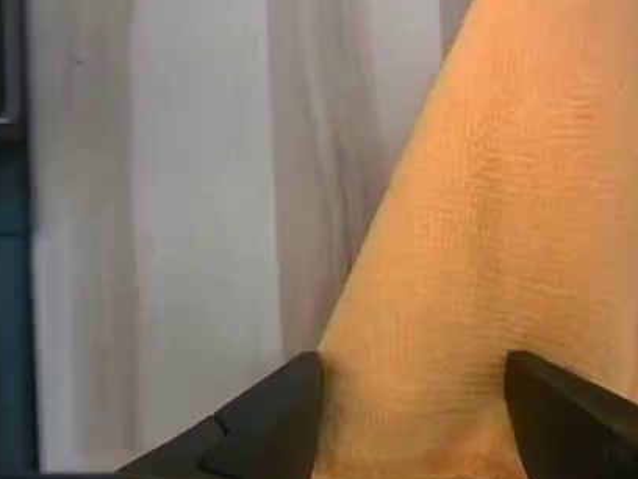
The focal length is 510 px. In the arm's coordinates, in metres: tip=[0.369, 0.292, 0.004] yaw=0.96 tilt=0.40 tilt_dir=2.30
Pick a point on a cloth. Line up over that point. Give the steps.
Cloth: at (491, 266)
Where the gripper would land: (410, 365)
Error right in the picture ≈ 0.020 m
Error up in the picture ≈ 0.022 m
Picture right, in the arm's axes = (cos(yaw), sin(yaw)) = (cos(0.96), sin(0.96)) = (0.574, 0.819)
Picture up, in the arm's axes = (-sin(yaw), cos(yaw)) = (-0.819, 0.574)
Move = error right × picture right + error up × picture up = 0.020 × (0.574, 0.819) + 0.022 × (-0.819, 0.574) = (-0.007, 0.029) m
Goal = tip + move = (0.369, 0.292) + (-0.007, 0.029) = (0.362, 0.321) m
Distance to move = √((-0.007)² + 0.029²) = 0.030 m
Lined up before moving (within 0.02 m)? 0.030 ≥ 0.02, so no
